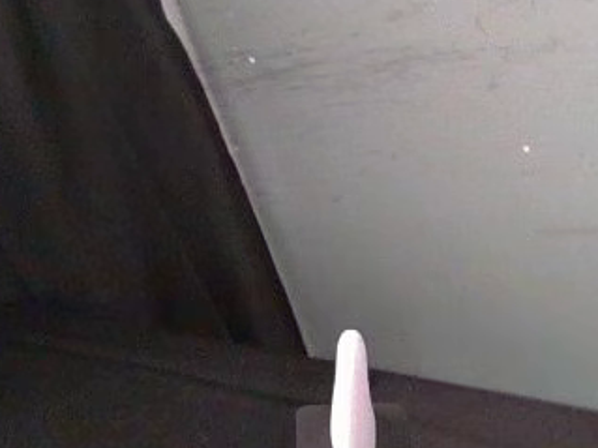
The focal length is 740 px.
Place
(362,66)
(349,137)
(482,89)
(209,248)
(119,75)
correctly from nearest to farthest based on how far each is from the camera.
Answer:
(482,89) < (362,66) < (349,137) < (119,75) < (209,248)

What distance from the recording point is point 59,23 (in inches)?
34.91

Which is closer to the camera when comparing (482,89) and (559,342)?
(482,89)

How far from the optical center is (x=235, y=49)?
2.977ft

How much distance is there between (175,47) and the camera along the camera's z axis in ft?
3.032

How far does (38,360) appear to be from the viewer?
752 millimetres

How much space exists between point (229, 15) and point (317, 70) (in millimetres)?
138

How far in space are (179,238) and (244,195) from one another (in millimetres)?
108

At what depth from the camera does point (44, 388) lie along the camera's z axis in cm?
69.0

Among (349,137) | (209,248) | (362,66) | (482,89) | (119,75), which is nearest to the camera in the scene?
(482,89)

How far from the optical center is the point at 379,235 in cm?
90.8

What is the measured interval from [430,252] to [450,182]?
10.4cm

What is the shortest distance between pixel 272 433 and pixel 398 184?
408 mm

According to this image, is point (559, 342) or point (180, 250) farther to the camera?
point (180, 250)

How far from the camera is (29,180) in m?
0.925

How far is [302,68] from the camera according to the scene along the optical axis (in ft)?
2.801

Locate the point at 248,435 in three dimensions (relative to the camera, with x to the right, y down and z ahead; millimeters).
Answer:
(-35, 144, 520)

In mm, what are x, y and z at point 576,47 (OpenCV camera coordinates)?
(247, -157, 644)

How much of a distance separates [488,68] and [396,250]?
27.8 cm

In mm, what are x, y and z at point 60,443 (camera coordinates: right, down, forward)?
(-186, 170, 595)

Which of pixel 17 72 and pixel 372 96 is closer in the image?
pixel 372 96

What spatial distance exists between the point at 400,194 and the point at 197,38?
333 mm

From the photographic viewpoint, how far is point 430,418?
1.540 feet
